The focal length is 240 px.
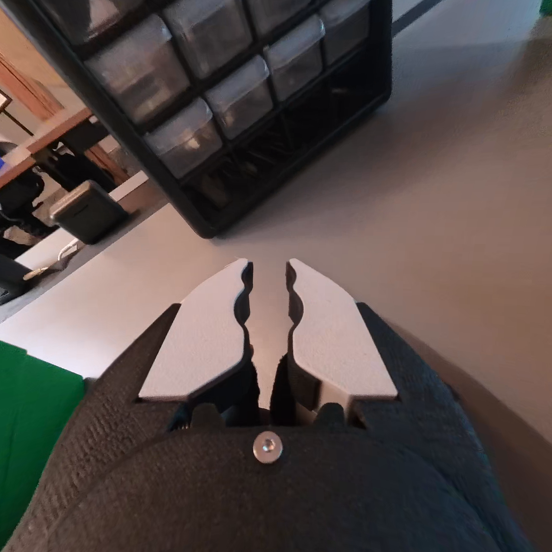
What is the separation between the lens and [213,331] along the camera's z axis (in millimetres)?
81

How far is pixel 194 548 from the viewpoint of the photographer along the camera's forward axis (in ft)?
0.12

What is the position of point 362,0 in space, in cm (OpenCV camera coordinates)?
(7.0, -22.9, 21.0)

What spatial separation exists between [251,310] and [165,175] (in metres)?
0.13

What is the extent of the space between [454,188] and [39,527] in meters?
0.26

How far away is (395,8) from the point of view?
465 millimetres

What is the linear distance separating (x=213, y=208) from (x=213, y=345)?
19.2cm

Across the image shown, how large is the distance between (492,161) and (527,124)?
0.05 m

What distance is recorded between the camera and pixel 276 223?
0.24 m

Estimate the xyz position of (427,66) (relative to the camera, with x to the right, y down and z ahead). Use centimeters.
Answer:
(18.1, -25.3, 30.6)

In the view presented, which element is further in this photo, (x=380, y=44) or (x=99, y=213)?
(x=99, y=213)

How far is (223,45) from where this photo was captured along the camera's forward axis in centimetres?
18.2

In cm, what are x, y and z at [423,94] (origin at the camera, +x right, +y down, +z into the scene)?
(15.8, -19.6, 27.5)

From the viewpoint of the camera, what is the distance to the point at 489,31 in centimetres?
29.9

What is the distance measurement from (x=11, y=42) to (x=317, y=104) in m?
0.32

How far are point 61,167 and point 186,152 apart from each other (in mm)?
1868

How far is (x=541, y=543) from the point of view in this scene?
0.288 feet

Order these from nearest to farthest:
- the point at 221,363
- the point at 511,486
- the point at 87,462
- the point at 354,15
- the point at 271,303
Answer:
the point at 87,462 < the point at 221,363 < the point at 511,486 < the point at 271,303 < the point at 354,15

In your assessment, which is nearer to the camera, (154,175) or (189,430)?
(189,430)

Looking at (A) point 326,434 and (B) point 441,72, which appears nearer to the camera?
(A) point 326,434

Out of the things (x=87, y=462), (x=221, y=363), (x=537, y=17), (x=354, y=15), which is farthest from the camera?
(x=537, y=17)

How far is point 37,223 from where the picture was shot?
1389 mm

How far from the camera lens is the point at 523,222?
15.7 cm
